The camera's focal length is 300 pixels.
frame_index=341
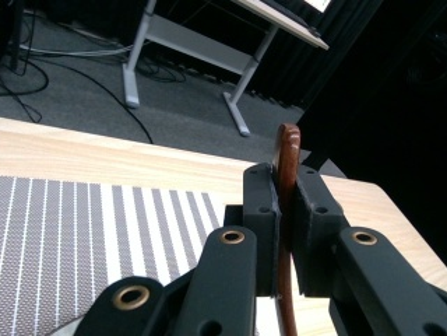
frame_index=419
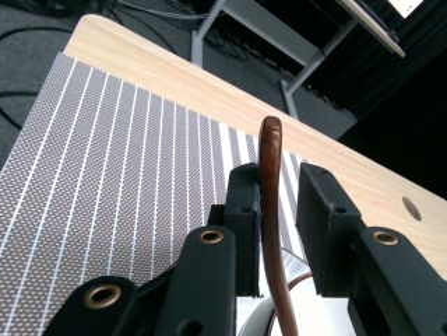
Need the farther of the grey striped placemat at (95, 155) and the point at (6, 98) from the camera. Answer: point at (6, 98)
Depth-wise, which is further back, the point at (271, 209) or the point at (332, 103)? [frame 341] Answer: point at (332, 103)
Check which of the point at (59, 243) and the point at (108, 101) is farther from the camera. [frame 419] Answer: point at (108, 101)
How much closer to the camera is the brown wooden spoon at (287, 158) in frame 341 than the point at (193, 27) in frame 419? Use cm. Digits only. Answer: 195.5
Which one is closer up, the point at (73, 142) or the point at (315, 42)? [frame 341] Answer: point at (73, 142)
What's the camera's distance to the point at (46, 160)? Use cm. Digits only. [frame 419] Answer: 20.0
